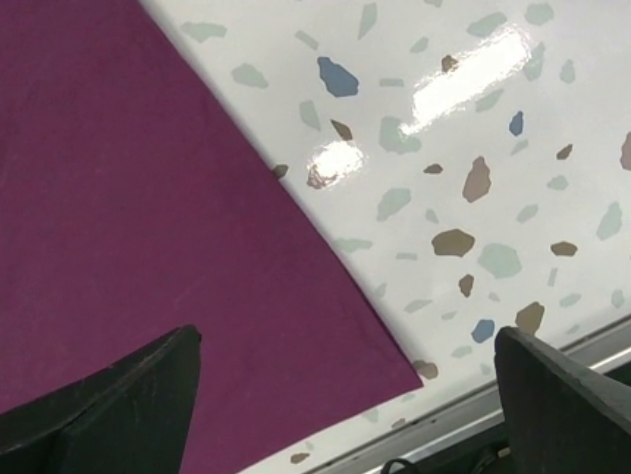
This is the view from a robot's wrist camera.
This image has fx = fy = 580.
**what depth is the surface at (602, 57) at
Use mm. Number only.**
249

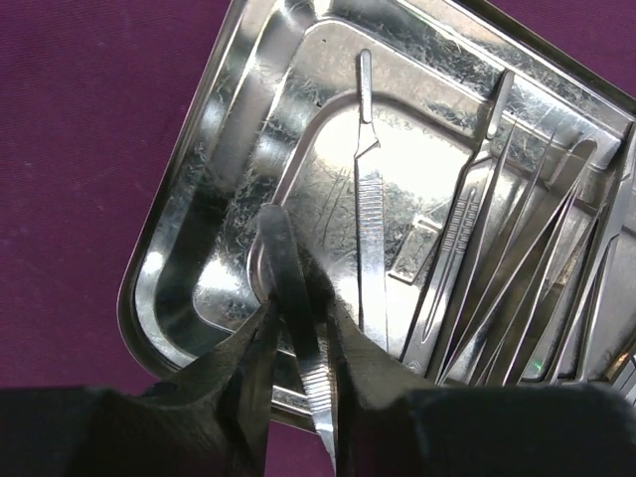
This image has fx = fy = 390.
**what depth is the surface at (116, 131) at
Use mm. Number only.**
128

